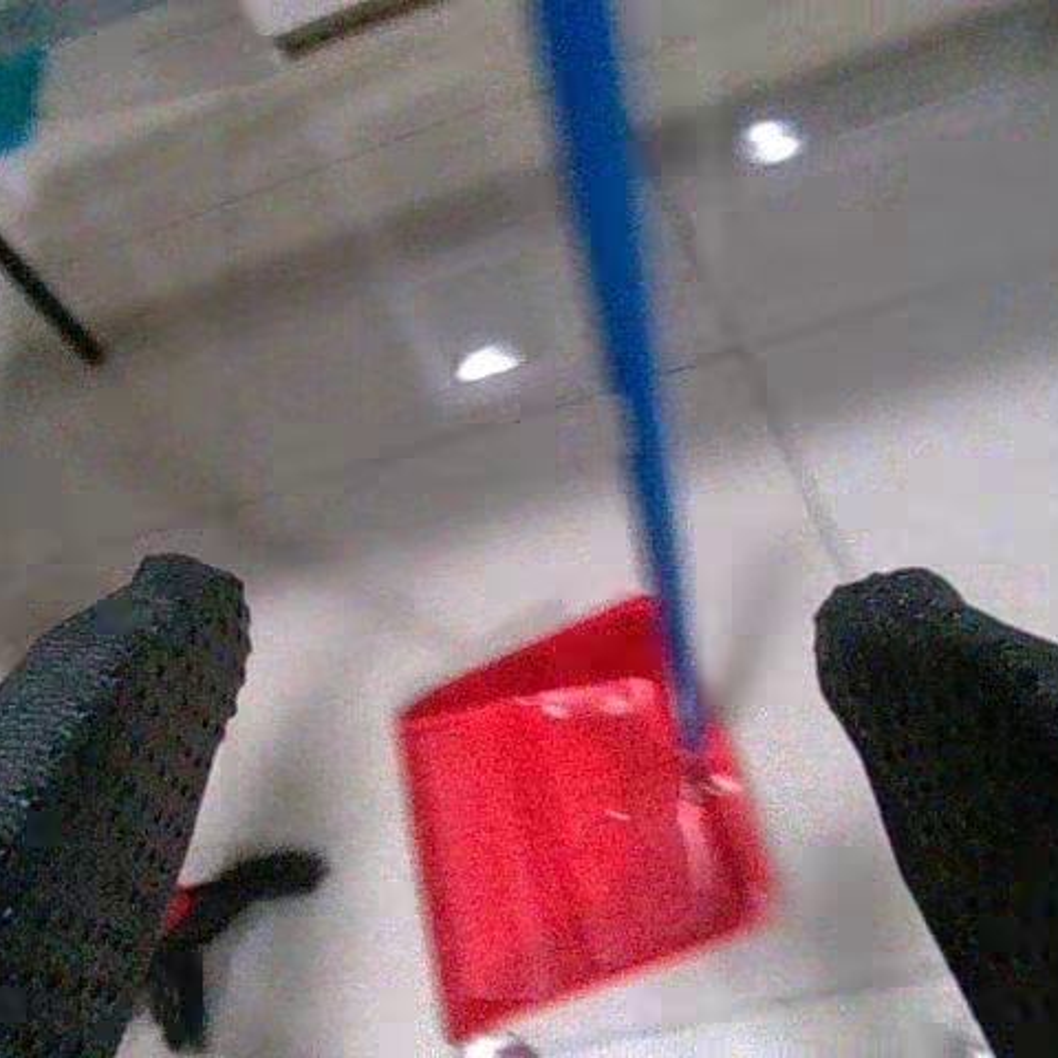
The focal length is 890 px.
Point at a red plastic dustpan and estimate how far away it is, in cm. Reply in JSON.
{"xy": [589, 849], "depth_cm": 66.4}
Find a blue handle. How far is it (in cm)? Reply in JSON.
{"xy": [589, 115], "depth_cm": 19.6}
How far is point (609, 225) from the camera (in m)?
0.223
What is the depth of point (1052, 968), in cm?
6.7
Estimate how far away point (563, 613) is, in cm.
77.4
